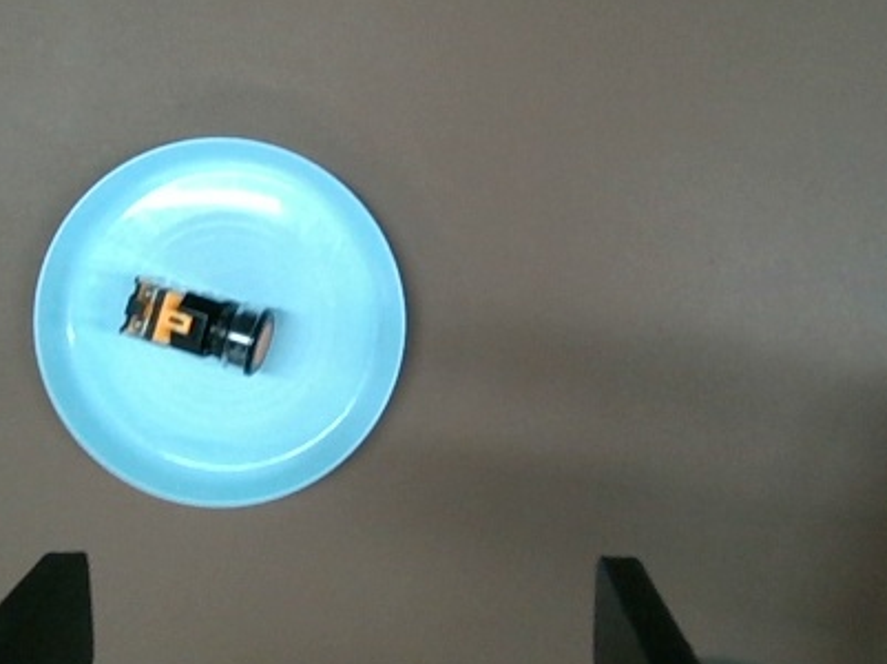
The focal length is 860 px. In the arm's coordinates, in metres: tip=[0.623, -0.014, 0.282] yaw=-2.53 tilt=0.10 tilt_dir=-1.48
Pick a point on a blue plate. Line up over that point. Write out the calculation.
Blue plate: at (324, 403)
Where the gripper would land: (352, 398)
Error right in the image ≈ -0.014 m
Error up in the image ≈ -0.002 m
Image right, in the arm's axes = (cos(yaw), sin(yaw)) = (cos(-2.53), sin(-2.53)) = (-0.819, -0.574)
Image up, in the arm's axes = (-sin(yaw), cos(yaw)) = (0.574, -0.819)
Move = error right · image right + error up · image up = -0.014 · (-0.819, -0.574) + (-0.002) · (0.574, -0.819) = (0.010, 0.010) m
Target = tip + move = (0.623, -0.014) + (0.010, 0.010) = (0.633, -0.004) m
Distance to move = √(0.010² + 0.010²) = 0.014 m
Lined up before moving (within 0.02 m)? 0.014 < 0.02, so yes
